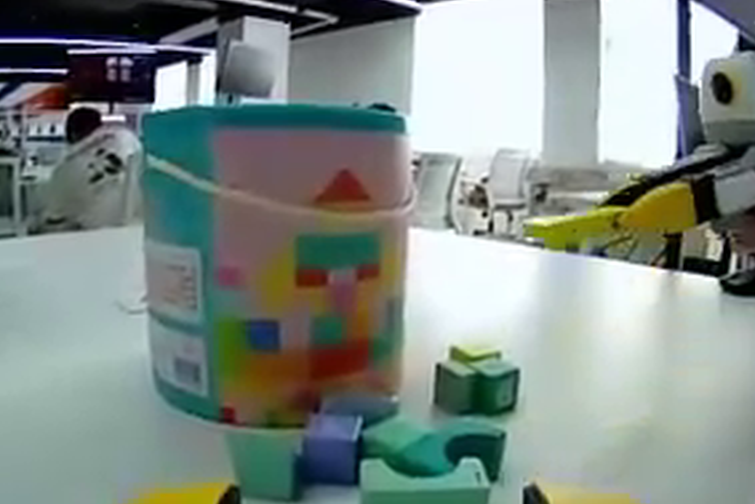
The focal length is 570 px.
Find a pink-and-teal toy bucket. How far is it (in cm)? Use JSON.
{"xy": [281, 204], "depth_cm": 32.1}
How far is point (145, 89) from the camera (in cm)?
328.4
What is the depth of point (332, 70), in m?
6.029
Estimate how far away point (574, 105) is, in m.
4.636
